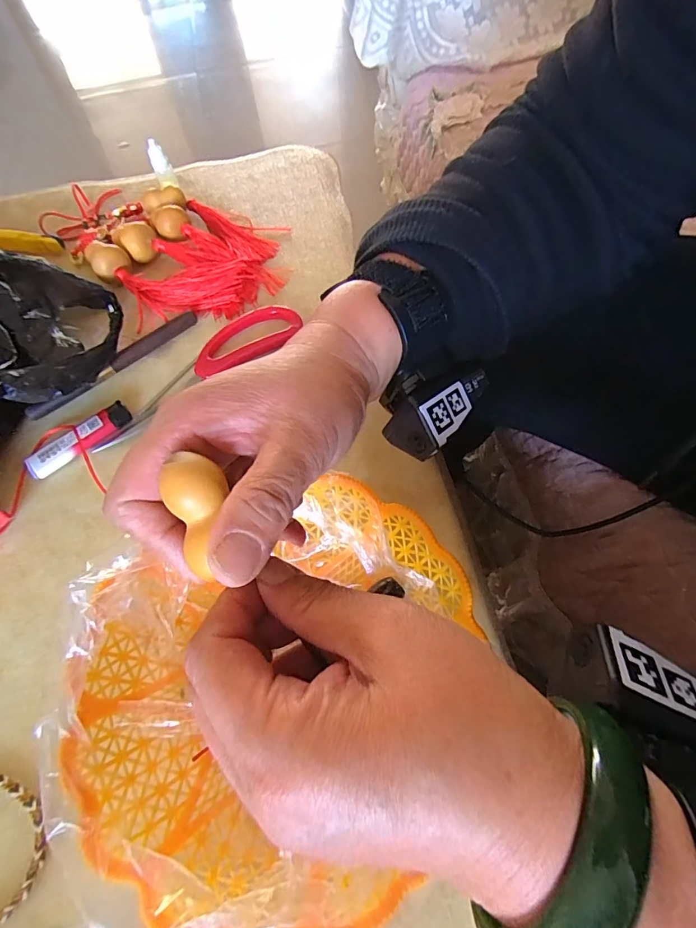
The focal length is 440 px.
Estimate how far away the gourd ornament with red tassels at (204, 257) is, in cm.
43.1
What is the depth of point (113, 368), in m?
0.361
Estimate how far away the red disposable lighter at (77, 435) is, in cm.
33.8
